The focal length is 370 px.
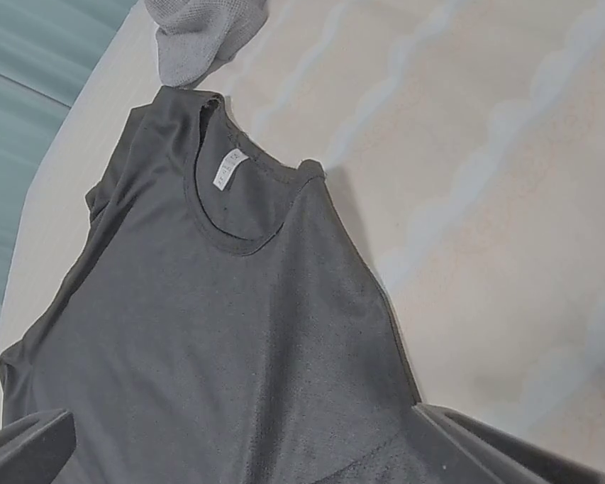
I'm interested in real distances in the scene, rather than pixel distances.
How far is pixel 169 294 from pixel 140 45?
0.618 metres

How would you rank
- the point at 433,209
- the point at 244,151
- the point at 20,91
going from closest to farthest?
the point at 433,209 < the point at 244,151 < the point at 20,91

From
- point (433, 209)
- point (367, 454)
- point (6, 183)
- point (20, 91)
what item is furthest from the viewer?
point (6, 183)

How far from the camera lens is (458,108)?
6.34 inches

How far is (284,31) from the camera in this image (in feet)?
0.915

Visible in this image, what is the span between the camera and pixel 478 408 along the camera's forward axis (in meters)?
0.120

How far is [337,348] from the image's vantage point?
15.9cm

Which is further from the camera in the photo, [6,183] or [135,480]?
[6,183]

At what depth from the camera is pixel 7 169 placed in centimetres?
146.0

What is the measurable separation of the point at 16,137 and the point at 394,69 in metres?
1.873

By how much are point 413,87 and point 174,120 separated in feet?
0.780

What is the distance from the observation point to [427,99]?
0.174 metres

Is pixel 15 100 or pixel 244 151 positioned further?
pixel 15 100

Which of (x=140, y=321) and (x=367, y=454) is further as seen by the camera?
(x=140, y=321)

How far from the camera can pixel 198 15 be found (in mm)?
302

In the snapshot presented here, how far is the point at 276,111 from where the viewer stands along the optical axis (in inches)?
9.93

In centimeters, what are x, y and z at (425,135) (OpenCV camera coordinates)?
(5.9, -4.9, 16.9)

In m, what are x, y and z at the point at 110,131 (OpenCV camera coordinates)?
(-0.323, -0.190, 0.554)

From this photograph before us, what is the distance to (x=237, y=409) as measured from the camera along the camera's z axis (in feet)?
0.600

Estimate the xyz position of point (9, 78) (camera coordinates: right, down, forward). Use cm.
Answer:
(-123.5, -71.6, 117.7)

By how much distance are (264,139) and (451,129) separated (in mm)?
132

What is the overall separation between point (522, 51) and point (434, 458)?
0.165m

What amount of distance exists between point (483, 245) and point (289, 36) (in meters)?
0.226
